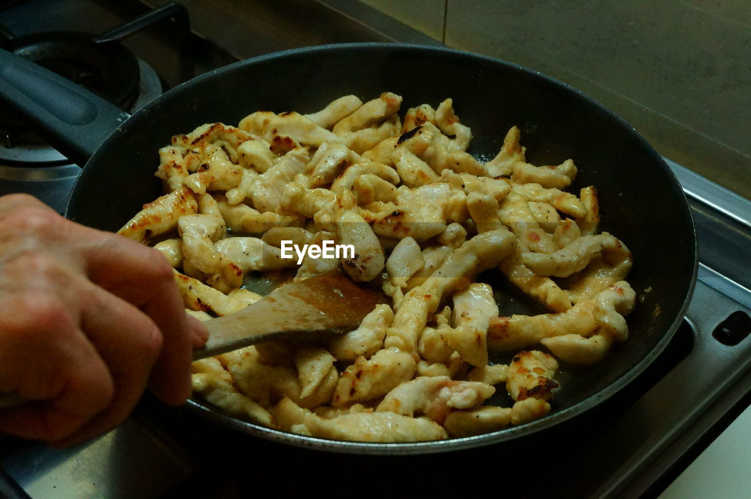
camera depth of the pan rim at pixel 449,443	36.0 centimetres
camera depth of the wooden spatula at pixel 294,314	42.1 centimetres
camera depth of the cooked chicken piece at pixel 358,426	39.1 centimetres
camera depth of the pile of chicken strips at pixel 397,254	47.4 centimetres
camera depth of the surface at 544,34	56.6 centimetres
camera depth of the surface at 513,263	47.8 centimetres
